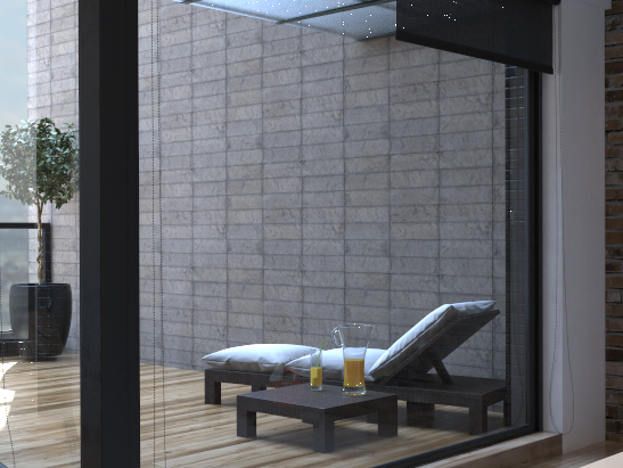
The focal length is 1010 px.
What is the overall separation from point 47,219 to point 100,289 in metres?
0.60

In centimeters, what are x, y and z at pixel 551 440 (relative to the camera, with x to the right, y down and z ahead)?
(110, 95, 476)

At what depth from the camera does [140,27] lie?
10.0 feet

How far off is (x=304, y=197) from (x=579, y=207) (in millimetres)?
1865

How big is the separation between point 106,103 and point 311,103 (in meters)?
0.97

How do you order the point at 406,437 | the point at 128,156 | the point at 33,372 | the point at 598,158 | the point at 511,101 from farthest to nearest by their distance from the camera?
1. the point at 598,158
2. the point at 511,101
3. the point at 406,437
4. the point at 33,372
5. the point at 128,156

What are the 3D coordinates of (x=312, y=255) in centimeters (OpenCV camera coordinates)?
(0, 8, 367)

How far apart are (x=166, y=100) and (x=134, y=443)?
1.06 meters

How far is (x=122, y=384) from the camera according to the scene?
2944mm

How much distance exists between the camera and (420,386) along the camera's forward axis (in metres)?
4.19

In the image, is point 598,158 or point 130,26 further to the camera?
point 598,158

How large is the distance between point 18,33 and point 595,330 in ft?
10.2

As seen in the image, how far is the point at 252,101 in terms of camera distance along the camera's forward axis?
3.43 meters

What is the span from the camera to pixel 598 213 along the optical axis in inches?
202

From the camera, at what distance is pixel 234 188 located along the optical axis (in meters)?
3.36

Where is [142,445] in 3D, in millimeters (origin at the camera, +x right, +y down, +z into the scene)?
(-515, 649, 3058)

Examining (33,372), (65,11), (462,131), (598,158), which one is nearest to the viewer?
(65,11)

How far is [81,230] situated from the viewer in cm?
295

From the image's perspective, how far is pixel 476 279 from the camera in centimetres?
452

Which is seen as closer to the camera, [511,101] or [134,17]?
[134,17]

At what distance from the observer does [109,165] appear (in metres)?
2.91

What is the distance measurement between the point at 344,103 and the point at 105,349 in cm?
143

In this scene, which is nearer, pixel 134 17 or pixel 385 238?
pixel 134 17
